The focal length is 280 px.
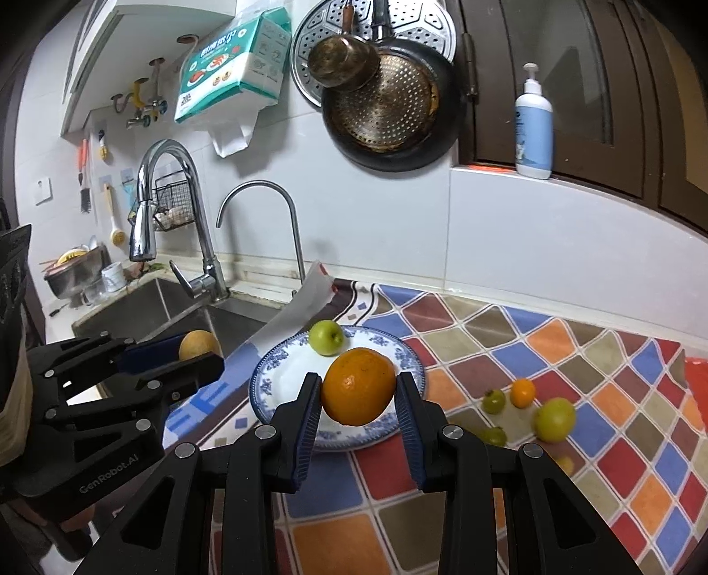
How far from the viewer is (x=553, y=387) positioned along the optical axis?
0.281 metres

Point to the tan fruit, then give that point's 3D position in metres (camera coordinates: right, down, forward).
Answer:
(199, 345), at (-0.095, 0.034, 0.148)

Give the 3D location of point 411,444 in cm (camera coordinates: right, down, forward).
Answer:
(1.8, 5.0, 7.7)

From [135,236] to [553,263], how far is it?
24.97 inches

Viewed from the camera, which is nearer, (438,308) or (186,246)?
(438,308)

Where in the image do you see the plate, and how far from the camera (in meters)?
(265, 387), 0.316 meters

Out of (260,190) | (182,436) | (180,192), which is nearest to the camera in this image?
(182,436)

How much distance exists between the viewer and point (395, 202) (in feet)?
1.421

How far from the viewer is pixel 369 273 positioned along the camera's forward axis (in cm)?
50.9

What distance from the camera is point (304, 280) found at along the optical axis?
457mm

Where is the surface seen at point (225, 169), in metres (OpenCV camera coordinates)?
(-0.303, -0.285, 0.563)

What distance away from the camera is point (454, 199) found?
38.7cm

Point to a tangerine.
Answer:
[522,392]

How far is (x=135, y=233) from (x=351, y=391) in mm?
405

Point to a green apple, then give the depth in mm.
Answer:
[555, 419], 201 mm

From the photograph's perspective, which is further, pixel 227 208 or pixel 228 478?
pixel 227 208

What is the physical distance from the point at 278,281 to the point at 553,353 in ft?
1.830

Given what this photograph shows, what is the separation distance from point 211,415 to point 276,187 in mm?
329

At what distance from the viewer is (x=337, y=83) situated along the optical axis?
31.0 cm

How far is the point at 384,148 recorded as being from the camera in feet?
1.197

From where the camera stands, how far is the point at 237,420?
0.913 ft
